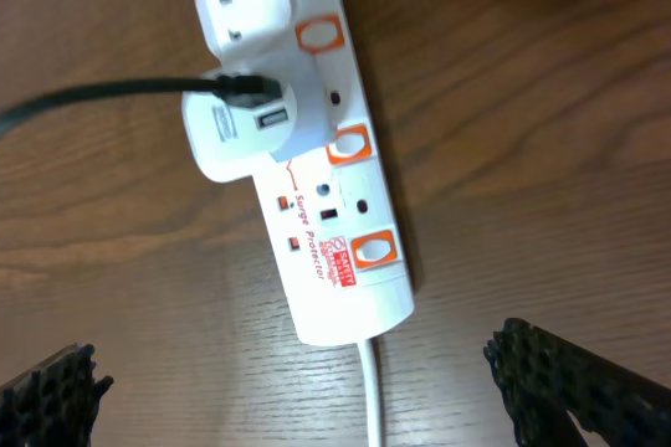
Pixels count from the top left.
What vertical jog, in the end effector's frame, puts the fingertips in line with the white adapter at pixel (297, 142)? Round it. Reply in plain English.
The TCP, moving up or down in the gripper's frame to center on the white adapter at pixel (297, 142), needs to go 3 cm up.
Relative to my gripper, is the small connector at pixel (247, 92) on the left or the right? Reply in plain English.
Relative to the gripper, the small connector at pixel (247, 92) is on the left.
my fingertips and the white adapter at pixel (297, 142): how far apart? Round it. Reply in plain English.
The gap between the jaw tips and the white adapter at pixel (297, 142) is about 10 cm.
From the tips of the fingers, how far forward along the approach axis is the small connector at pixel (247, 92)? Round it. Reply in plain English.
The approach-axis offset between the TCP and the small connector at pixel (247, 92) is 8 cm.
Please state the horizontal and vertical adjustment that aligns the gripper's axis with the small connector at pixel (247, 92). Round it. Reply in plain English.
In the gripper's frame, pointing the fingers straight at the small connector at pixel (247, 92) calls for a shift of 1 cm left and 5 cm up.
